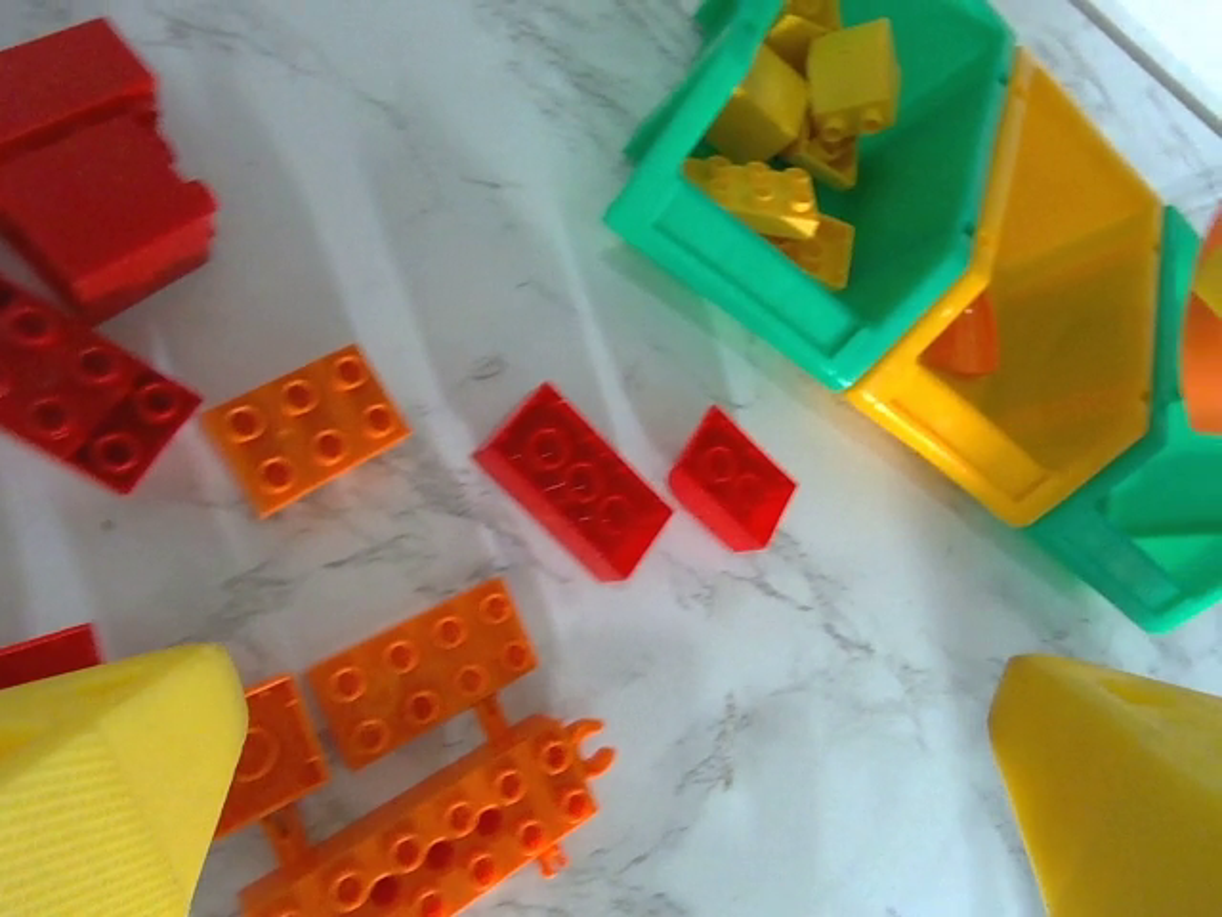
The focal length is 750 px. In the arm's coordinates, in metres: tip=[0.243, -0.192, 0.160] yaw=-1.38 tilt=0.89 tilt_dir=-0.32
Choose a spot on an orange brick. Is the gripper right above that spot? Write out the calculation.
Orange brick: pixel (298, 430)
Going straight down, the gripper lands at: (362, 653)
Offset right in the image ≈ -0.024 m
Offset up in the image ≈ 0.060 m
Image right, in the arm's axes = (cos(yaw), sin(yaw)) = (cos(-1.38), sin(-1.38)) = (0.190, -0.982)
Image up, in the arm's axes = (-sin(yaw), cos(yaw)) = (0.982, 0.190)
Move = offset right × image right + offset up × image up = -0.024 × (0.190, -0.982) + 0.060 × (0.982, 0.190) = (0.054, 0.035) m
Goal = tip + move = (0.243, -0.192) + (0.054, 0.035) = (0.297, -0.157) m
Length of the move = √(0.054² + 0.035²) = 0.064 m
Lined up (within 0.02 m)? 0.064 ≥ 0.02, so no
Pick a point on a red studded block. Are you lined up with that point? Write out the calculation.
Red studded block: pixel (545, 457)
Going straight down, the gripper lands at: (362, 653)
Offset right in the image ≈ 0.051 m
Offset up in the image ≈ 0.062 m
Image right, in the arm's axes = (cos(yaw), sin(yaw)) = (cos(-1.38), sin(-1.38)) = (0.190, -0.982)
Image up, in the arm's axes = (-sin(yaw), cos(yaw)) = (0.982, 0.190)
Move = offset right × image right + offset up × image up = 0.051 × (0.190, -0.982) + 0.062 × (0.982, 0.190) = (0.071, -0.038) m
Goal = tip + move = (0.243, -0.192) + (0.071, -0.038) = (0.314, -0.230) m
Length of the move = √(0.071² + (-0.038)²) = 0.081 m
Lined up (within 0.02 m)? 0.081 ≥ 0.02, so no
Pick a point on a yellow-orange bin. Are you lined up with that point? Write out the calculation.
Yellow-orange bin: pixel (1072, 220)
Going straight down, the gripper lands at: (362, 653)
Offset right in the image ≈ 0.329 m
Offset up in the image ≈ 0.217 m
Image right, in the arm's axes = (cos(yaw), sin(yaw)) = (cos(-1.38), sin(-1.38)) = (0.190, -0.982)
Image up, in the arm's axes = (-sin(yaw), cos(yaw)) = (0.982, 0.190)
Move = offset right × image right + offset up × image up = 0.329 × (0.190, -0.982) + 0.217 × (0.982, 0.190) = (0.276, -0.282) m
Goal = tip + move = (0.243, -0.192) + (0.276, -0.282) = (0.519, -0.474) m
Length of the move = √(0.276² + (-0.282)²) = 0.395 m
Lined up (within 0.02 m)? 0.395 ≥ 0.02, so no
